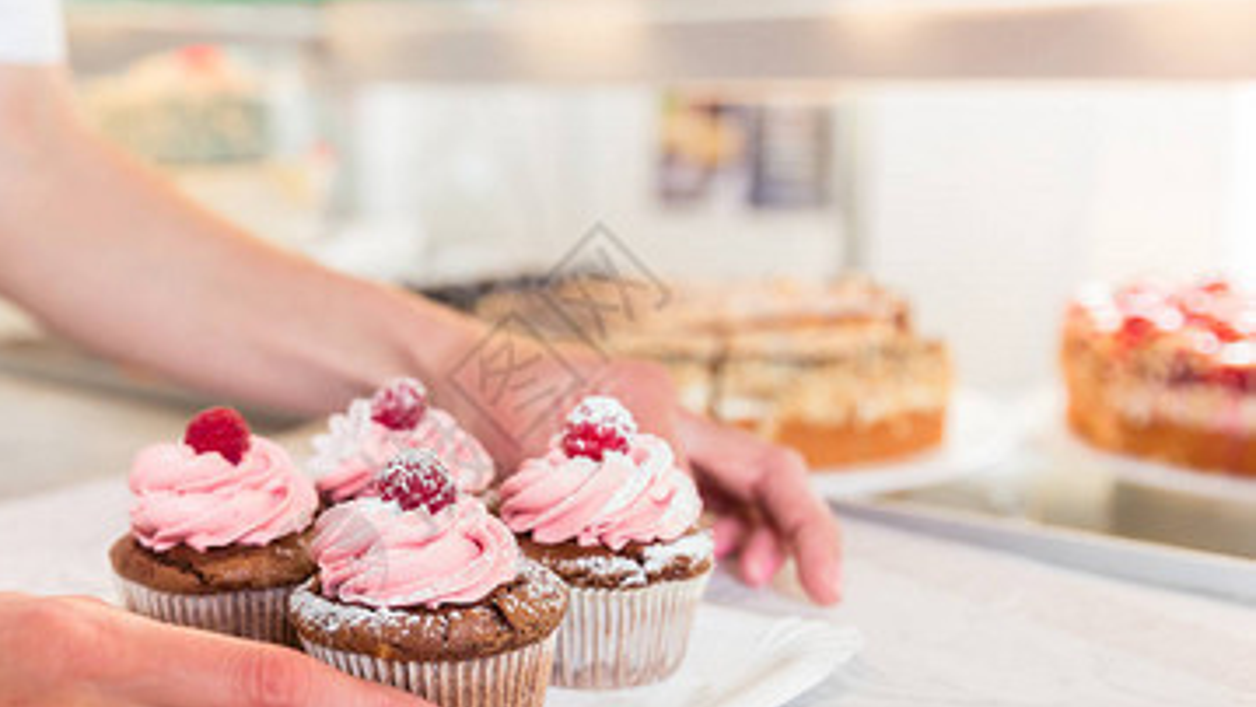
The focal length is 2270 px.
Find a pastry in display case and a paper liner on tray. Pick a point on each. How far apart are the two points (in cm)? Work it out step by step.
Pastry in display case: at (778, 358), depth ≈ 105.5 cm
Paper liner on tray: at (467, 691), depth ≈ 64.0 cm
Offset in the image plane ≈ 17.9 cm
Depth offset = 105.5 − 64.0 = 41.5 cm
Total distance = √(offset in the image plane² + depth offset²) = √(17.9² + 41.5²) = 45.2 cm
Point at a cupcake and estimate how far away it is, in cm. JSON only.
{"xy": [435, 603], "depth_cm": 65.7}
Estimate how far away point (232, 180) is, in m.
1.330
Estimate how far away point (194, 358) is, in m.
0.894
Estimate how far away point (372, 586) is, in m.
0.655
